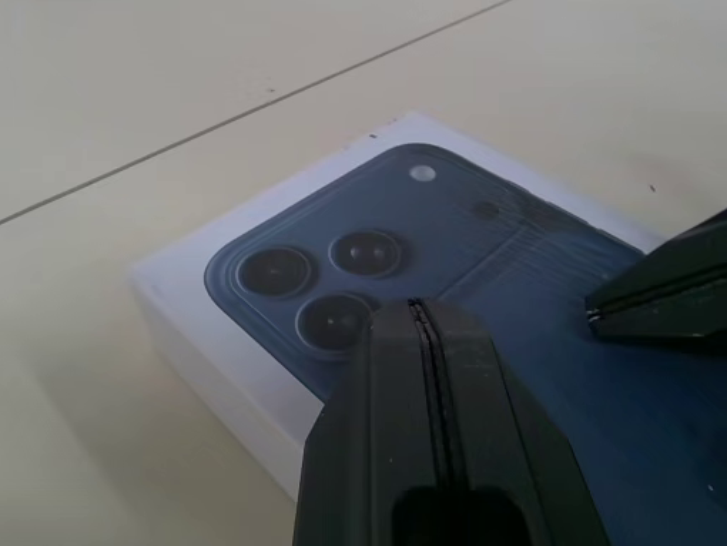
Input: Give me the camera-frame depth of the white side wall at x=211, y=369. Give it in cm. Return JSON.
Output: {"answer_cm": 11.4}
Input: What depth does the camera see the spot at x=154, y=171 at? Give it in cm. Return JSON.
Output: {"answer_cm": 21.4}
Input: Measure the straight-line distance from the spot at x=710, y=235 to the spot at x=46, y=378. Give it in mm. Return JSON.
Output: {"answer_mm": 159}
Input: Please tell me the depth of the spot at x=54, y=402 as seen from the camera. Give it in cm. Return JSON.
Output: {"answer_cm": 14.5}
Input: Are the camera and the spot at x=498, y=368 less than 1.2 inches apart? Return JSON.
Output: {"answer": false}
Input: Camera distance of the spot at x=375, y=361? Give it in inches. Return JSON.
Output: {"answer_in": 2.8}
